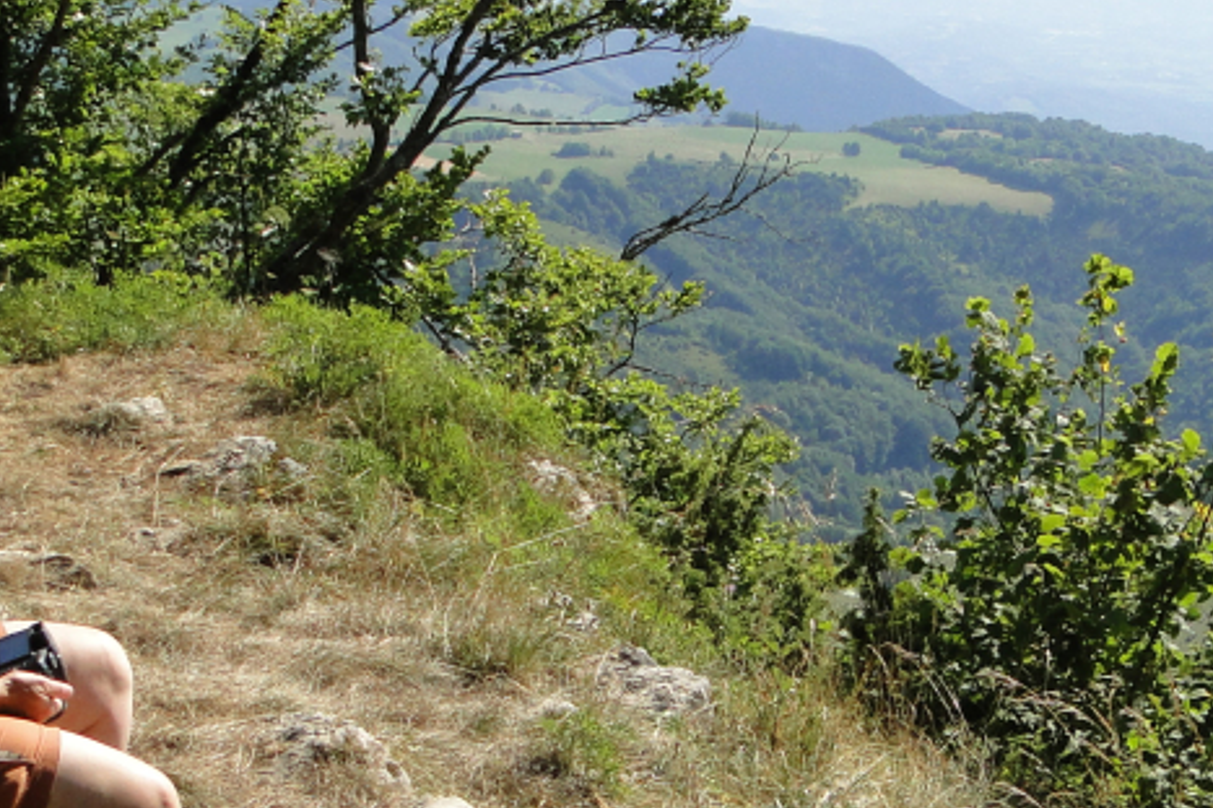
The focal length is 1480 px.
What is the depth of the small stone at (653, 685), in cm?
508.6
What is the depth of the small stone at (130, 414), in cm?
689.1
